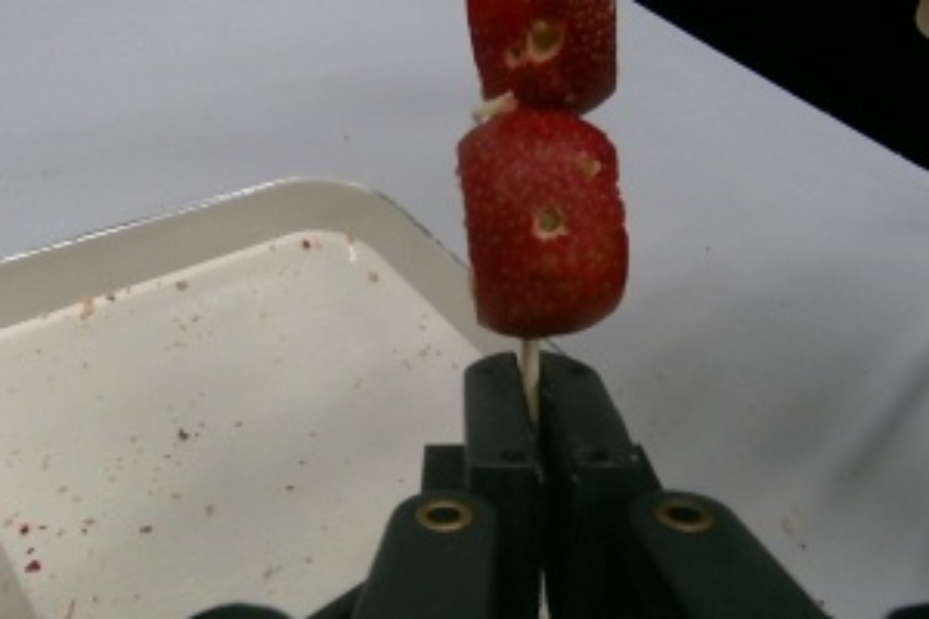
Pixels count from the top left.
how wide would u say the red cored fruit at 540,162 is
1.9 centimetres
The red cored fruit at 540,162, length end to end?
About 2.8 centimetres, I think.
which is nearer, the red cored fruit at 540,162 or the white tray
Closer: the red cored fruit
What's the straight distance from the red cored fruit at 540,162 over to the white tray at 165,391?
About 13.6 centimetres, straight-line.
